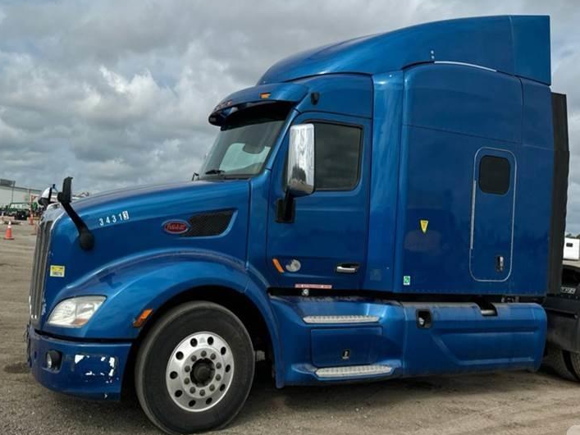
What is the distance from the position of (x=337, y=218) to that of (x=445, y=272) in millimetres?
1320

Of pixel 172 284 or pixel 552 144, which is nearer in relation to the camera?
pixel 172 284

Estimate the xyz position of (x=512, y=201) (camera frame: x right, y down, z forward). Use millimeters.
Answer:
(2364, -171, 6552)

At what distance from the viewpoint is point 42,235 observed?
5.19m

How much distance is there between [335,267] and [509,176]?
2.28m

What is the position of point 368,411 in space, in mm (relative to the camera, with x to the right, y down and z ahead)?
(725, 1787, 5665)

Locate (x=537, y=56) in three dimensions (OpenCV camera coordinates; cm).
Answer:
(276, -180, 686)

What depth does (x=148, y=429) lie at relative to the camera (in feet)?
16.0

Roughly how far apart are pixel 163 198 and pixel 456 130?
3023mm

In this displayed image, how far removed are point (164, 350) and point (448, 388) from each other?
3450 mm

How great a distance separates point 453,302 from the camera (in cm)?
630

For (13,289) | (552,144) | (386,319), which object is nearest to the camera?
(386,319)

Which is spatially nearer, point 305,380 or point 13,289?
point 305,380

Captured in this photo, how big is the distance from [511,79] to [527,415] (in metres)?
3.45

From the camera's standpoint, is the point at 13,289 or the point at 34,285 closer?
the point at 34,285

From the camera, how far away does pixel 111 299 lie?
14.8 feet

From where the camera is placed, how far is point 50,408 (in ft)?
17.2

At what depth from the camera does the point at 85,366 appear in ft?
14.7

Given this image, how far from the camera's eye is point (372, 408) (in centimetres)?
578

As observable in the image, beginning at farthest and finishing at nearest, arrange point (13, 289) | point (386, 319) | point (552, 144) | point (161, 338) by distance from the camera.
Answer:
point (13, 289) > point (552, 144) > point (386, 319) > point (161, 338)

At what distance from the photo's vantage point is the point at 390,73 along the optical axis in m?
5.96

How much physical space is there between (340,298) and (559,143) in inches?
129

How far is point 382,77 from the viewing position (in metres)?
5.94
